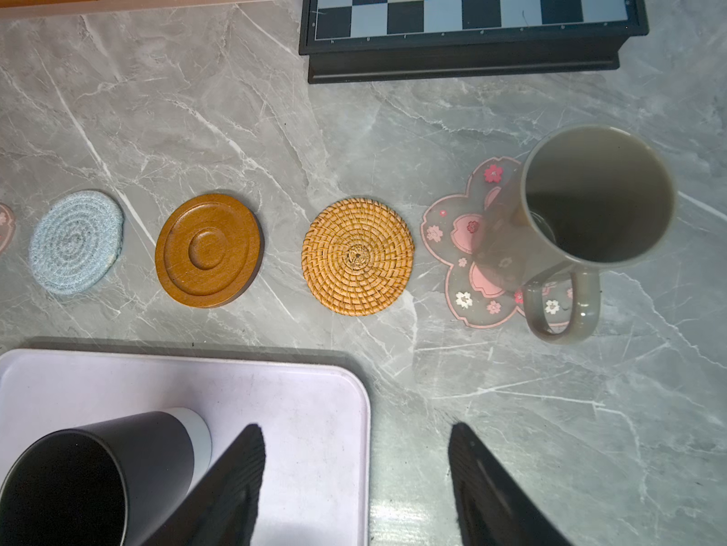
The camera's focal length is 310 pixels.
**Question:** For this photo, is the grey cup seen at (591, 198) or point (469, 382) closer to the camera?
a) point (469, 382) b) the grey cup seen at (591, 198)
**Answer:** b

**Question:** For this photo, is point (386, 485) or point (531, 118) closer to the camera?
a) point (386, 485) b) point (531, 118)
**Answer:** a

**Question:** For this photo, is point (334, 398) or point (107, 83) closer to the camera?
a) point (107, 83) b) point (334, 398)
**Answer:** b

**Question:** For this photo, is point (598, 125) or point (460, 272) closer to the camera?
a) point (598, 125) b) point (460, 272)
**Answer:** a

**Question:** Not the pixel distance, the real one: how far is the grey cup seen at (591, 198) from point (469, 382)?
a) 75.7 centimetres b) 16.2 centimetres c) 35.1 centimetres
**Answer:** b

